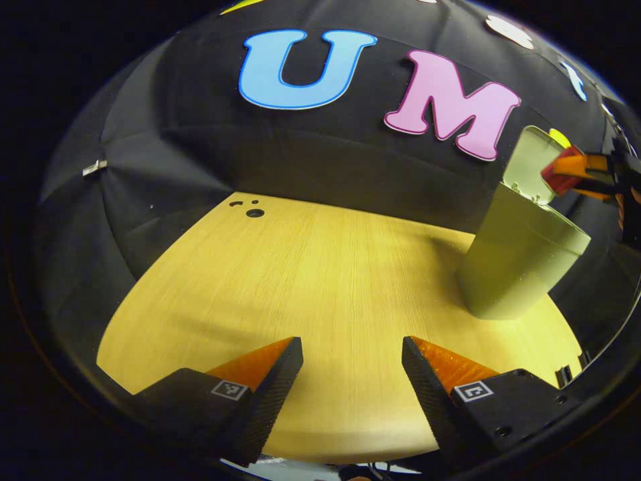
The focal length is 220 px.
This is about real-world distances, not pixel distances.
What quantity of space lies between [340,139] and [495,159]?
17.46 inches

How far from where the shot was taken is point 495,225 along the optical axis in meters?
0.311

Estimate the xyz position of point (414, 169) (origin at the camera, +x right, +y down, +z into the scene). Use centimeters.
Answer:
(25.1, -22.4, 51.3)

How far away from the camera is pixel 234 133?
0.494 meters

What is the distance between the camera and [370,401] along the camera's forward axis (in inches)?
7.84

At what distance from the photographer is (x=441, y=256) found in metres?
0.525

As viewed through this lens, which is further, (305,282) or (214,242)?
(214,242)

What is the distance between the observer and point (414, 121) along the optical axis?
16.32 inches

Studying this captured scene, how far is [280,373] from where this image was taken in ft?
0.318

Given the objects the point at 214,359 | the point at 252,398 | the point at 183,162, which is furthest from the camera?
the point at 183,162

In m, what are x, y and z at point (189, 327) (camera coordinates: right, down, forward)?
(-0.213, 0.149, 0.266)

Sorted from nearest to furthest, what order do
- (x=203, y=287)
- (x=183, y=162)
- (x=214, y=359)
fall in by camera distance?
(x=214, y=359) < (x=203, y=287) < (x=183, y=162)

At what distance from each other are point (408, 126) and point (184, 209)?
729 millimetres

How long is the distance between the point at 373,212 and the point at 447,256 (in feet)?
0.905

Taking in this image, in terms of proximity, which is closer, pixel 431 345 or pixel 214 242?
pixel 431 345

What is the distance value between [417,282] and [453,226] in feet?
1.102

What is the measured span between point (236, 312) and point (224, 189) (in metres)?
0.504

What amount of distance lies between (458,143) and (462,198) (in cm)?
19.9

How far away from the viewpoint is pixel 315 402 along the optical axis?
0.646ft

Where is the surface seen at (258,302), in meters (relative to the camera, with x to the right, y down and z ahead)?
(-0.107, 0.117, 0.339)

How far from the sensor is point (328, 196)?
2.058 ft

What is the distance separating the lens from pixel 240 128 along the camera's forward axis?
0.484 m

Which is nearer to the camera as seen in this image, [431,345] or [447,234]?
[431,345]
